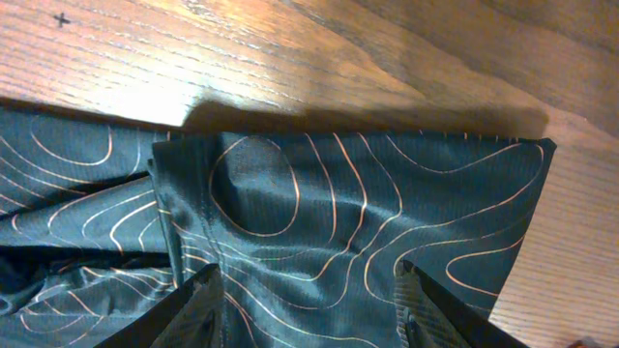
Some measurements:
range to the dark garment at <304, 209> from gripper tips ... 52 mm.
